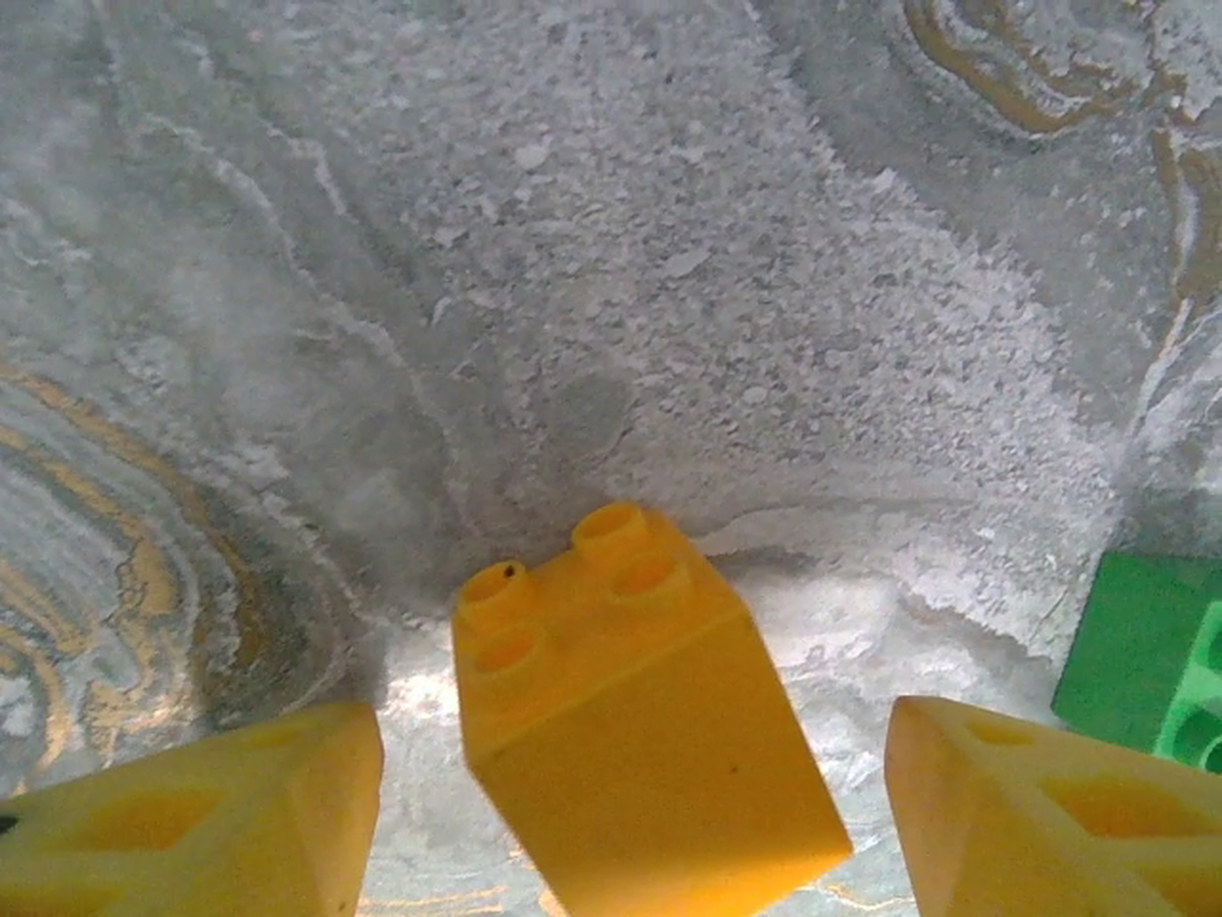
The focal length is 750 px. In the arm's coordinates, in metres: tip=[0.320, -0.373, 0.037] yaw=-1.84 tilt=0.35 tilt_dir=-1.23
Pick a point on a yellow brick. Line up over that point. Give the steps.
Yellow brick: pixel (638, 734)
Going straight down, the gripper lands at: (630, 741)
Offset right in the picture ~ -0.005 m
Offset up in the picture ~ 0.013 m
Picture right, in the arm's axes = (cos(yaw), sin(yaw)) = (cos(-1.84), sin(-1.84)) = (-0.266, -0.964)
Picture up, in the arm's axes = (-sin(yaw), cos(yaw)) = (0.964, -0.266)
Move = offset right * picture right + offset up * picture up = -0.005 * (-0.266, -0.964) + 0.013 * (0.964, -0.266) = (0.014, 0.001) m
Target = tip + move = (0.320, -0.373) + (0.014, 0.001) = (0.334, -0.372) m
Length of the move = sqrt(0.014**2 + 0.001**2) = 0.014 m
Lined up before the move (within 0.02 m)? 0.014 < 0.02, so yes
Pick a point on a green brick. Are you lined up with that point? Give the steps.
Green brick: pixel (1156, 650)
Going straight down, the gripper lands at: (630, 741)
Offset right in the picture ~ 0.087 m
Offset up in the picture ~ -0.003 m
Picture right, in the arm's axes = (cos(yaw), sin(yaw)) = (cos(-1.84), sin(-1.84)) = (-0.266, -0.964)
Picture up, in the arm's axes = (-sin(yaw), cos(yaw)) = (0.964, -0.266)
Move = offset right * picture right + offset up * picture up = 0.087 * (-0.266, -0.964) + (-0.003) * (0.964, -0.266) = (-0.026, -0.083) m
Target = tip + move = (0.320, -0.373) + (-0.026, -0.083) = (0.294, -0.456) m
Length of the move = sqrt((-0.026)**2 + (-0.083)**2) = 0.087 m
Lined up (within 0.02 m)? 0.087 >= 0.02, so no
